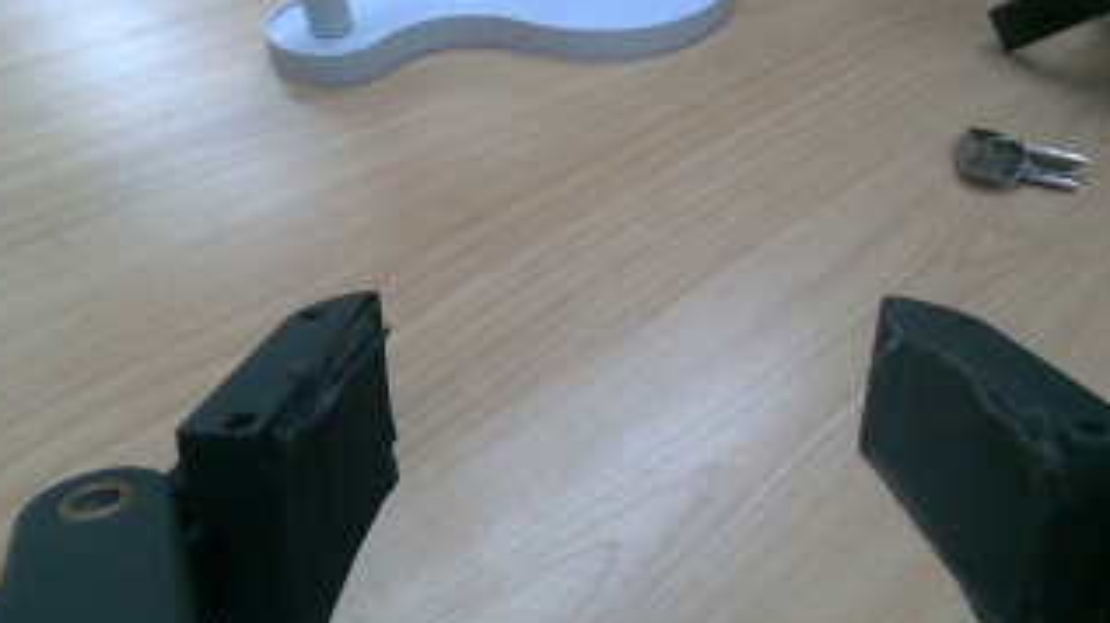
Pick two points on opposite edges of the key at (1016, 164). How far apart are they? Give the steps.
Actual size ≈ 5.3 cm
Edges: (953, 149), (1075, 179)
Size in pixels = √((1075 − 953)² + (179 − 149)²) = 126 px
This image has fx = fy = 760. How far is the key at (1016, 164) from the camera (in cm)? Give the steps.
Depth = focal length × actual size ÷ size in pixels = 760 × 5.3 ÷ 126 = 32.0 cm
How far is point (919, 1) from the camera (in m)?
0.418
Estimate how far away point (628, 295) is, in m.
0.269
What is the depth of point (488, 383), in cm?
24.1
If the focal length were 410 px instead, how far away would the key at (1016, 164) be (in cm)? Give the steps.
Depth = focal length × actual size ÷ size in pixels = 410 × 5.3 ÷ 126 = 17.2 cm
